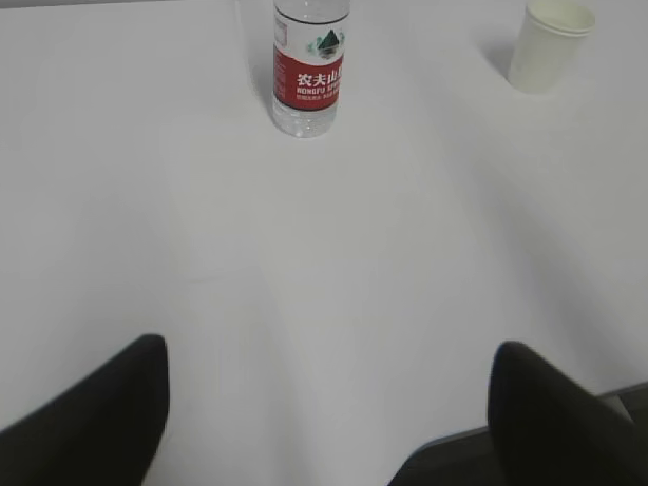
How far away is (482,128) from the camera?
1.730 feet

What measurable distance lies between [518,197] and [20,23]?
56.1cm

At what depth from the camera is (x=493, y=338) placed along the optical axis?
37.6 cm

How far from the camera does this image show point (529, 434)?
96 mm

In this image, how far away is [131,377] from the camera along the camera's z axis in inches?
3.72

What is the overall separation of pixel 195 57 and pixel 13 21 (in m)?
0.211

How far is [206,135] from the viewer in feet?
1.599

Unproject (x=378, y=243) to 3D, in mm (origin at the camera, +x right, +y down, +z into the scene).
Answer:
(44, 0, 423)

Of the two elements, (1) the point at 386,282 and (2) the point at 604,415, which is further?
(1) the point at 386,282

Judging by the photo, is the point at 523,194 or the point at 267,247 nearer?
the point at 267,247

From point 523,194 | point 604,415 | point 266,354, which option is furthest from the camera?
point 523,194

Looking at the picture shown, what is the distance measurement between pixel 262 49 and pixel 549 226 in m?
0.361

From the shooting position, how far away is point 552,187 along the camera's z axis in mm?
481

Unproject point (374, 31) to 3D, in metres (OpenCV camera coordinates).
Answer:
(0.061, -0.259, 0.627)

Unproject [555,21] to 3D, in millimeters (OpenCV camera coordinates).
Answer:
(241, -230, 536)

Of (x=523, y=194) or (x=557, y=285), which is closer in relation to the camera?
(x=557, y=285)

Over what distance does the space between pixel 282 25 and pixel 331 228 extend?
0.169 metres

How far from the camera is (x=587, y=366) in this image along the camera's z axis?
370mm

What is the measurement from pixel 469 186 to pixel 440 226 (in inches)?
2.36

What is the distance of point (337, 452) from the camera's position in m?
0.320

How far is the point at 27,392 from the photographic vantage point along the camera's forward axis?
0.327 meters

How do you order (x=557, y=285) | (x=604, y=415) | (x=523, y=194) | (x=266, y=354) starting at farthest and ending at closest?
(x=523, y=194) > (x=557, y=285) > (x=266, y=354) > (x=604, y=415)

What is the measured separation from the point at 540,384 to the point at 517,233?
371 mm
